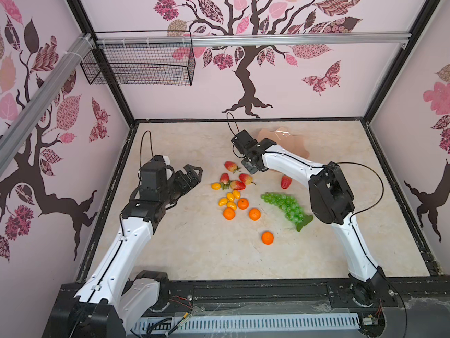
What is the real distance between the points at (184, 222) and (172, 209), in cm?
21.7
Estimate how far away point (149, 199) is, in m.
0.622
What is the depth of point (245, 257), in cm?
83.1
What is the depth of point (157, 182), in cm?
62.2
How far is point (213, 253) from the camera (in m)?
0.846
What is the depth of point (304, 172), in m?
0.617
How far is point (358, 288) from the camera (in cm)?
66.4
